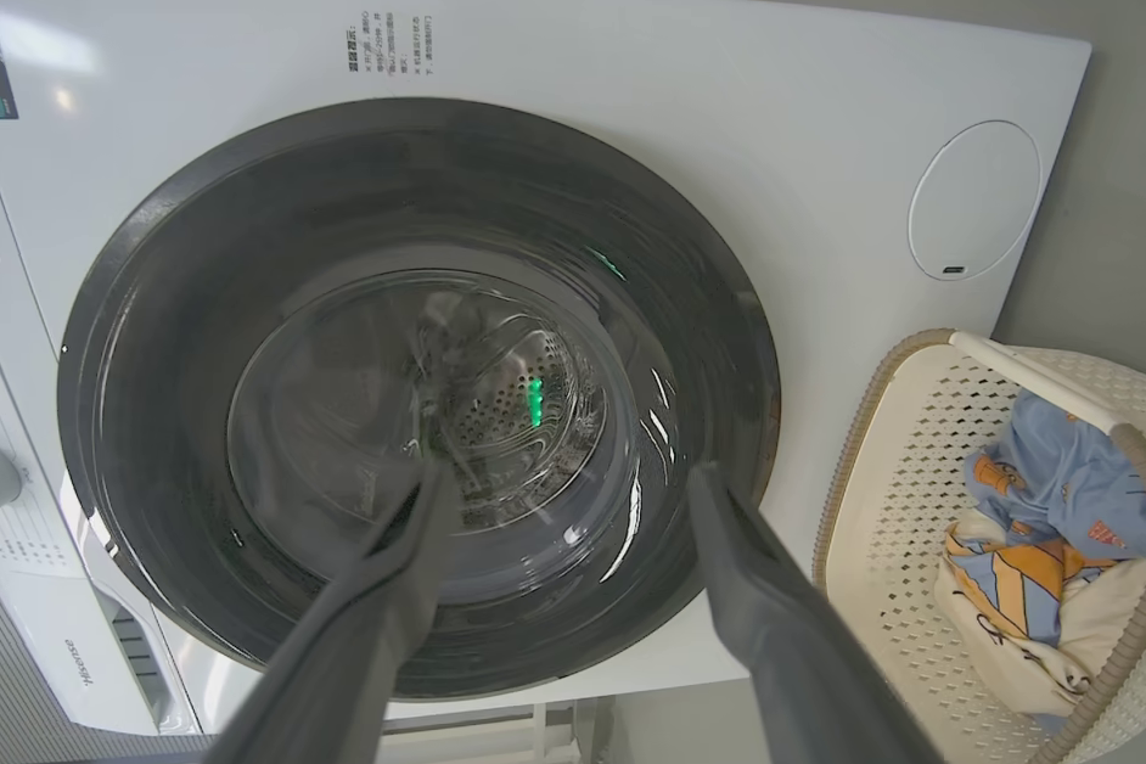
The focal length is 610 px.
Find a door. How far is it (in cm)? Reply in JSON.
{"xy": [177, 309], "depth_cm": 33.9}
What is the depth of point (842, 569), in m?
0.507
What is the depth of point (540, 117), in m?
0.307
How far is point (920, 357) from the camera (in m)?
0.414
